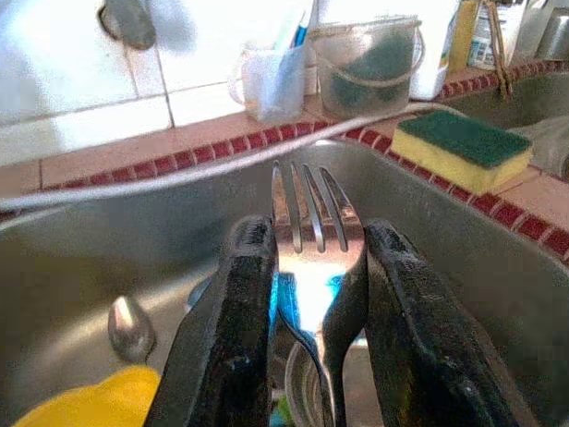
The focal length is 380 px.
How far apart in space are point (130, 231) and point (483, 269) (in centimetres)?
30.8

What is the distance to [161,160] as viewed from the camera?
1.155ft

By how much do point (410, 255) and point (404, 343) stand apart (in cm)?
2.3

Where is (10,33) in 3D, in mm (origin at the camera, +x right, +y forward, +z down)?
(-221, 303, -145)

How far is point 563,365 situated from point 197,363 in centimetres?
28.0

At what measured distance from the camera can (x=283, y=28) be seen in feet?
1.172

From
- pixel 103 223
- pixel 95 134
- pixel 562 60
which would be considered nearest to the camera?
pixel 103 223

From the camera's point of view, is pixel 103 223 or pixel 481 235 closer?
pixel 481 235

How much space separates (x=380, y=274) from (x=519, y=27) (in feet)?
2.005

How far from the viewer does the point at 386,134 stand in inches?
15.14

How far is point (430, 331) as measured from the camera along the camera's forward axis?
2.44 inches

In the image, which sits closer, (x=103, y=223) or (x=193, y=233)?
(x=103, y=223)

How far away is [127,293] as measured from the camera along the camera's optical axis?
0.377 metres

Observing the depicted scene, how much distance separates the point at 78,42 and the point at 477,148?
35.3cm

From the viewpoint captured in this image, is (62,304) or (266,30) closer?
(62,304)

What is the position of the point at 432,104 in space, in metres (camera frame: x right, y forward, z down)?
(0.174, 0.432, -0.127)

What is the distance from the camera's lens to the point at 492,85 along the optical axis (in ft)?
1.736

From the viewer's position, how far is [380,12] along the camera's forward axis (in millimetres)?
442

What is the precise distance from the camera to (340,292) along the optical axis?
91mm

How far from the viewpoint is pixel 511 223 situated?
27.1cm

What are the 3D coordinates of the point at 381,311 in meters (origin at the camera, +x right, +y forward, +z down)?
(0.021, 0.081, 0.021)

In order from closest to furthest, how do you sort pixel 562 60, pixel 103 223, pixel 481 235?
pixel 481 235, pixel 103 223, pixel 562 60

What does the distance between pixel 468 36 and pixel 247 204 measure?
1.340 ft
